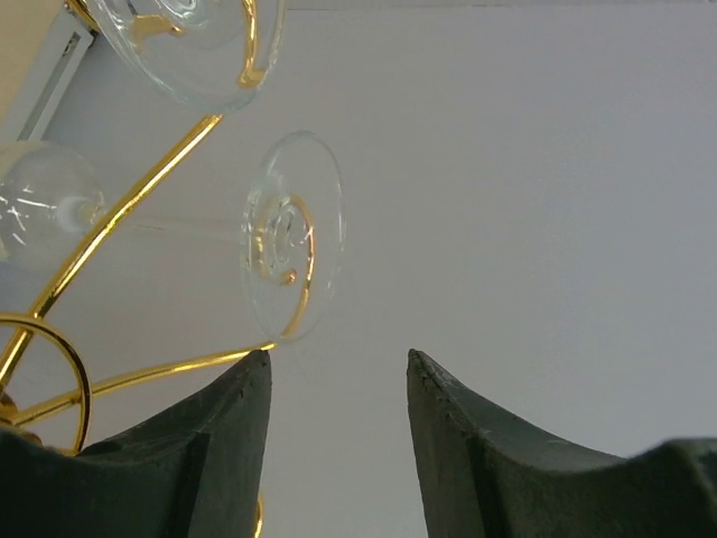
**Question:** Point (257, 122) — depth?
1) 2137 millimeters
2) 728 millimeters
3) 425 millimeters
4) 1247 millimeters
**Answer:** 3)

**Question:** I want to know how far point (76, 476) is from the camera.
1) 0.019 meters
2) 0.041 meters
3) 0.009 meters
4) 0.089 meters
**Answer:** 2)

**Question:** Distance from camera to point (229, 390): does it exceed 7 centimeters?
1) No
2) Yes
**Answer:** 2)

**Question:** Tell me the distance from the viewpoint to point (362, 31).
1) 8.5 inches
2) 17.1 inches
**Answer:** 2)

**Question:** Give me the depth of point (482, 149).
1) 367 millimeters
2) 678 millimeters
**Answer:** 1)

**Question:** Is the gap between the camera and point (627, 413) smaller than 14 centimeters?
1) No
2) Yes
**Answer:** 1)

